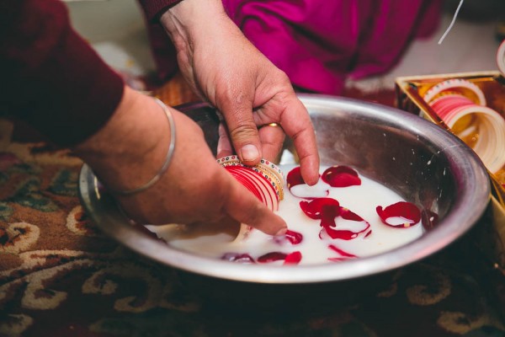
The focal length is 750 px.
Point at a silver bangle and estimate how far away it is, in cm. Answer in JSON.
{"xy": [167, 158], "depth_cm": 57.6}
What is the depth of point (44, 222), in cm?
84.6
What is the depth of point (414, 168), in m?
0.767
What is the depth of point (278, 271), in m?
0.556
